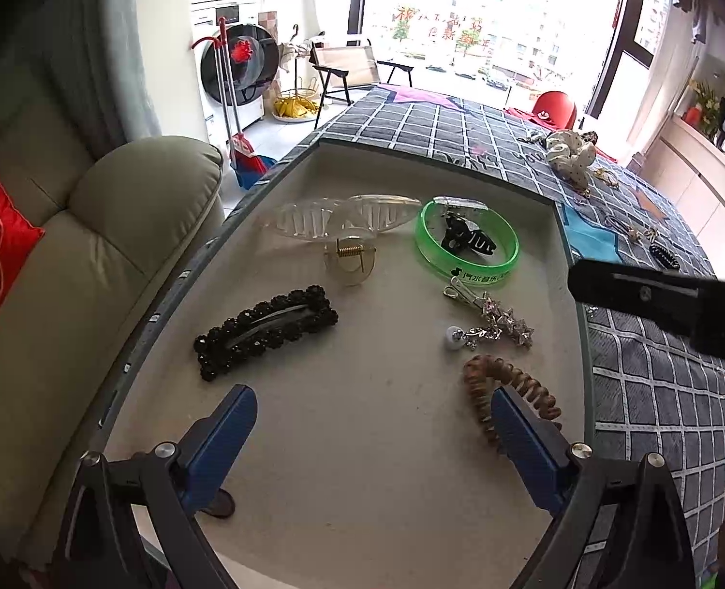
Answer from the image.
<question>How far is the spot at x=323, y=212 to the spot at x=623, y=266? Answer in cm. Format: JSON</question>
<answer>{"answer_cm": 16.1}</answer>
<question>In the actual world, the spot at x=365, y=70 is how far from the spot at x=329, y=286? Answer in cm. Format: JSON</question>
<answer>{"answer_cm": 170.5}</answer>
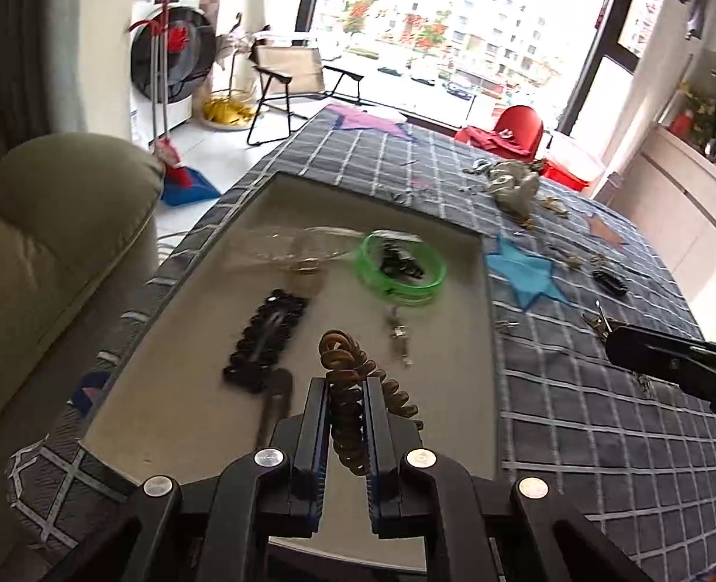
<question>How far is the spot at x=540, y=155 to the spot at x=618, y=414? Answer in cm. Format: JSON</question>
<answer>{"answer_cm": 201.7}</answer>
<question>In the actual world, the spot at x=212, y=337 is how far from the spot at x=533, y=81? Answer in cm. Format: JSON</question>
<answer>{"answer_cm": 236.8}</answer>
